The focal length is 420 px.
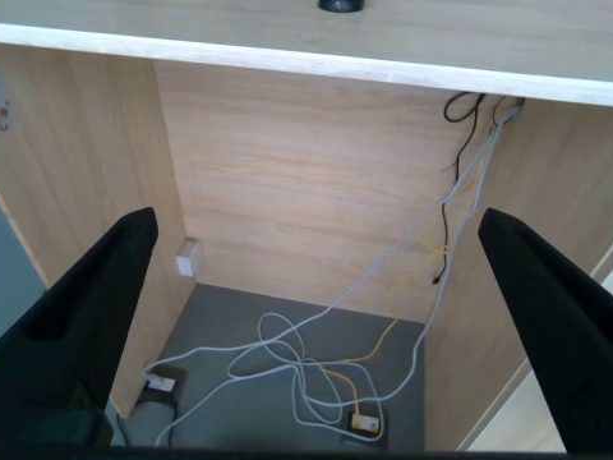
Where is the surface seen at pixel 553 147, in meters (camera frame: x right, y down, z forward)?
(0.348, -0.116, 0.605)

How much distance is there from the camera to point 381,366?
1.127 metres

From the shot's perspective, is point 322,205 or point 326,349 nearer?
point 322,205

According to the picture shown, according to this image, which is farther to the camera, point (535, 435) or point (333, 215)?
point (333, 215)

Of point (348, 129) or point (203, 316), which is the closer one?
point (348, 129)

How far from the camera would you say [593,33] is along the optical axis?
1.338 ft

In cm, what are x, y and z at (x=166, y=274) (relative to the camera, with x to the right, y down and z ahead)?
(-36.7, 11.6, 108.7)

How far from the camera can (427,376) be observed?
107.7 centimetres

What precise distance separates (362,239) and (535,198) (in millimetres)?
481

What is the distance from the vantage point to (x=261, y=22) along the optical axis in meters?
0.389

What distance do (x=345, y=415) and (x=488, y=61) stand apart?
925 millimetres

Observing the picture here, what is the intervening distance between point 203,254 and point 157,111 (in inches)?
18.14

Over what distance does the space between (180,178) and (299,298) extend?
503mm

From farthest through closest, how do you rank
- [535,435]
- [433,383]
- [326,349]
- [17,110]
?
1. [326,349]
2. [433,383]
3. [535,435]
4. [17,110]

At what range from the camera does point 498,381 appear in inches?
25.96

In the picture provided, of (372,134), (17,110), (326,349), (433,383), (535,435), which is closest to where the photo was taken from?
(17,110)

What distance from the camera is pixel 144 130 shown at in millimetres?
854

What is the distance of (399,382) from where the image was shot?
109.5 centimetres

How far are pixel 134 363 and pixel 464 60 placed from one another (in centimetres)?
97.4

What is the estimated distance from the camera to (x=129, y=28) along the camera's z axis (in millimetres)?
358

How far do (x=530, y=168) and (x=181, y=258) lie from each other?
84.5 cm

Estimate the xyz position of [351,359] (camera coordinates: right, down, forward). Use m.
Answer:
(0.122, 0.351, 1.139)

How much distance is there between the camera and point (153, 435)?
1.005m
